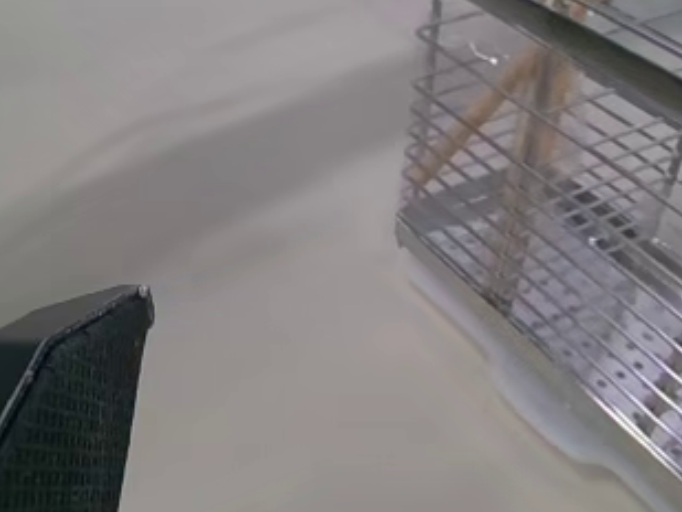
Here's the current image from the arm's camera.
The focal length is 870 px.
distance camera the surface at (495,65)
I need it in m. -> 0.276 meters.
I want to know how far the surface at (219,217) is from the camera. I need it in m. -> 0.384 meters.
Say the depth of the surface at (239,204). I need it in m. -> 0.392 meters.
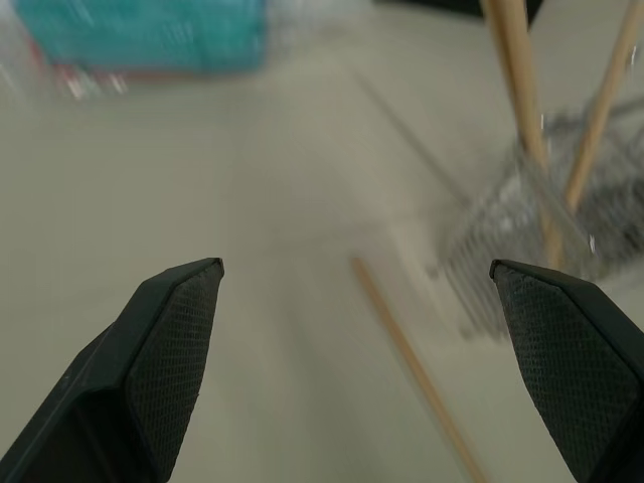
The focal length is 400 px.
distance camera the surface at (609,390)
I need it in m. -> 0.061 meters.
I want to know how far the surface at (204,33) is from the camera. I need it in m. -> 0.384 meters.
Say the depth of the surface at (130,26). I need it in m. -> 0.373 meters.
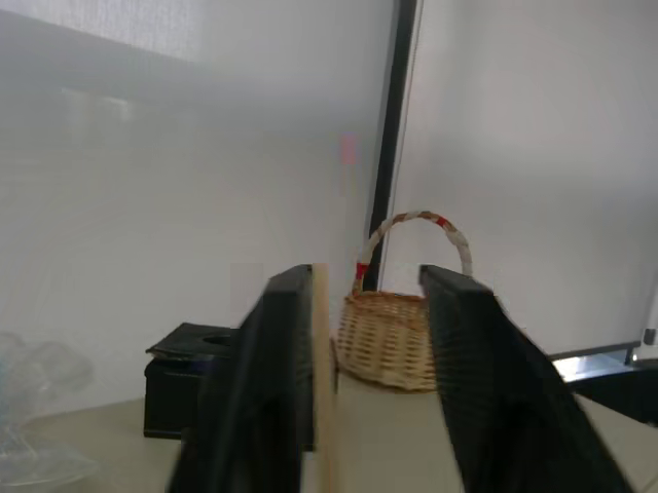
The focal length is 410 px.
distance camera the surface at (409,159)
I need it in m. -> 0.878 meters.
I want to know how far the surface at (261,51) is from the camera. I need it in m. -> 0.673 meters.
Say the depth of the surface at (441,276). I need it in m. -> 0.094 meters.
